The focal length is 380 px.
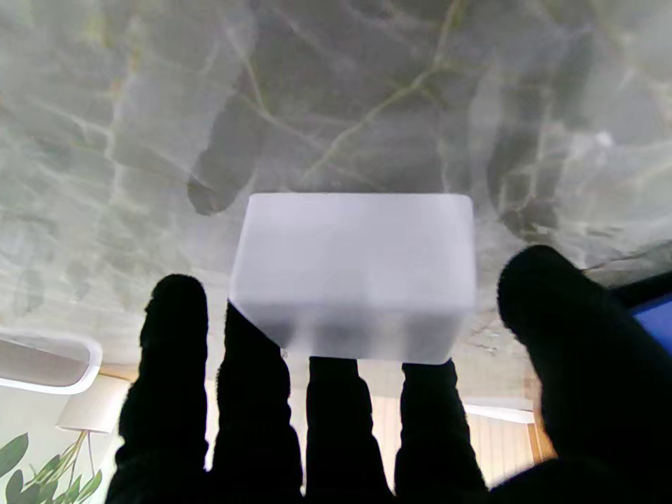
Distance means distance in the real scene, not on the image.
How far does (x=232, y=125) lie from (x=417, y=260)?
4.7cm

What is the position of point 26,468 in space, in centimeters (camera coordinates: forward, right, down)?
(43.0, -34.2, 24.1)

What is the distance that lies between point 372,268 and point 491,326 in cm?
12.2

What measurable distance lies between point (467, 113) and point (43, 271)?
195 mm

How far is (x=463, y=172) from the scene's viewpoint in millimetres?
83

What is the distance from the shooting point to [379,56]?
6.1 centimetres

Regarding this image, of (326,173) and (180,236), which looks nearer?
(326,173)

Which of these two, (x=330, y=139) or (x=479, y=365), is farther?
(x=479, y=365)

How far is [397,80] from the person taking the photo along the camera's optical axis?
0.212 feet

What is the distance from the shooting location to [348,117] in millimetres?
73

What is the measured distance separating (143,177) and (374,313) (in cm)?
6.9

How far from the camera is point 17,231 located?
0.141 meters

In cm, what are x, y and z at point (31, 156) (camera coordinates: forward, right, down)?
(9.8, -7.6, -2.4)

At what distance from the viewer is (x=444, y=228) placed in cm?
8.1

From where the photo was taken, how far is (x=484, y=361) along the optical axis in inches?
9.56

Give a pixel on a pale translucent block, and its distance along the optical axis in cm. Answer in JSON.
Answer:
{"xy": [353, 276], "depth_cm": 8.1}

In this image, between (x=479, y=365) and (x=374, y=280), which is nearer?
(x=374, y=280)

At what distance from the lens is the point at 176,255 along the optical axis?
0.144 metres
